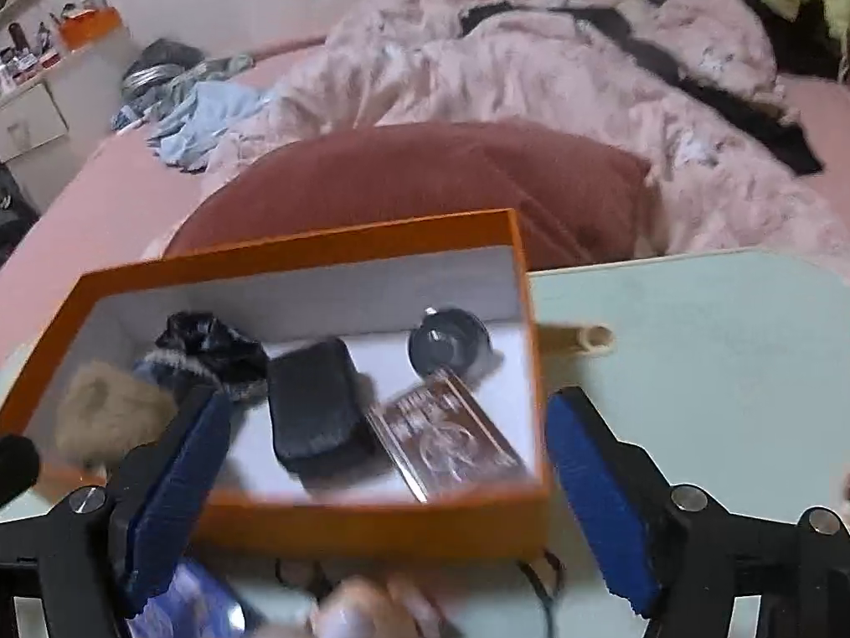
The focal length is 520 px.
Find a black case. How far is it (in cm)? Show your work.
Location: (316, 403)
Edges: (271, 429), (371, 401)
Size in the image = sqrt((371 - 271)^2 + (429 - 401)^2) = 104 px
Real size ≈ 4.2 cm
Distance from the camera = focal length * real size / size in the image = 520 * 4.2 / 104 = 21.0 cm
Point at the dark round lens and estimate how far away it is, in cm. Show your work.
Location: (450, 340)
Edges: (409, 342), (487, 344)
Size in the image = sqrt((487 - 409)^2 + (344 - 342)^2) = 78 px
Real size ≈ 3.4 cm
Distance from the camera = focal length * real size / size in the image = 520 * 3.4 / 78 = 22.7 cm
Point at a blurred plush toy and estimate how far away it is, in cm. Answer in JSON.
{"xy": [354, 630], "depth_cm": 12.3}
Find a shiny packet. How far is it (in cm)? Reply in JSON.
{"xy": [446, 441], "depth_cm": 18.0}
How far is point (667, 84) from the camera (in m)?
0.515
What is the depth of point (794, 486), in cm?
13.6
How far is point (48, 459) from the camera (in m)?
0.206
